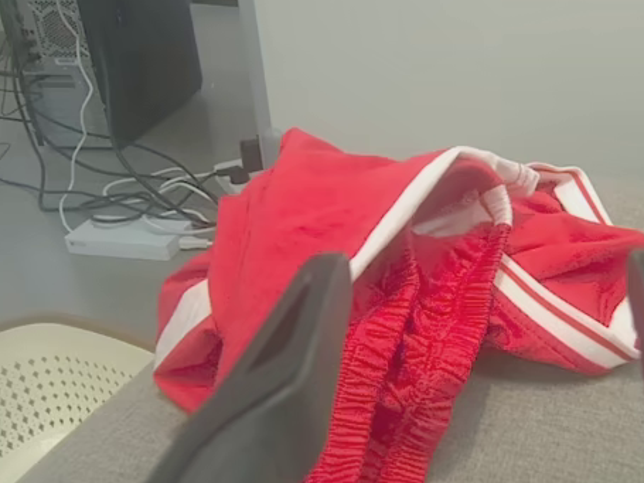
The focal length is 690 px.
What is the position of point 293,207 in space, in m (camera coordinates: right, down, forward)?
(-0.010, -0.013, 0.287)

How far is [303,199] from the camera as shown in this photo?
0.289 metres

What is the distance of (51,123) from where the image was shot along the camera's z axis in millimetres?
1683

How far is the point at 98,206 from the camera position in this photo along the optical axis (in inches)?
59.82

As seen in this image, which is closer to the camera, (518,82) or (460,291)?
(460,291)

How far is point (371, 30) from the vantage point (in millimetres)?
868

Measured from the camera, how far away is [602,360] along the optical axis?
27.6cm

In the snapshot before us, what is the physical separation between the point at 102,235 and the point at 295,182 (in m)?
1.147

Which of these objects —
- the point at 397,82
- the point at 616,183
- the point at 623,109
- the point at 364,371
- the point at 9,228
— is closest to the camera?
the point at 364,371

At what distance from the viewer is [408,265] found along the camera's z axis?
281mm

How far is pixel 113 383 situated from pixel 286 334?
815 millimetres

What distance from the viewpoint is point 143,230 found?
54.36 inches

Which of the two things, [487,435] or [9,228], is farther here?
[9,228]

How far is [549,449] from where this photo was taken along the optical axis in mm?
258

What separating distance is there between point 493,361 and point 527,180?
3.54 inches

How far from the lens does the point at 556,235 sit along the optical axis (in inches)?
12.03

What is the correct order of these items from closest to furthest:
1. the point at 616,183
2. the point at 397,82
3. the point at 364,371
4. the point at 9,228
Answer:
the point at 364,371 → the point at 616,183 → the point at 397,82 → the point at 9,228

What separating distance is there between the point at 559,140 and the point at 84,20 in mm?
1053

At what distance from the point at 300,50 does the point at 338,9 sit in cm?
8.6

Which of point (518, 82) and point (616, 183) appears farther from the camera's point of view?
point (518, 82)

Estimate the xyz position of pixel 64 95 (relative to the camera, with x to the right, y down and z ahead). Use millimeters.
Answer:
(-530, -310, 1635)

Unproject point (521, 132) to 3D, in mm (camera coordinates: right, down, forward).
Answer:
(238, -131, 810)

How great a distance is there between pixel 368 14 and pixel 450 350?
2.244ft
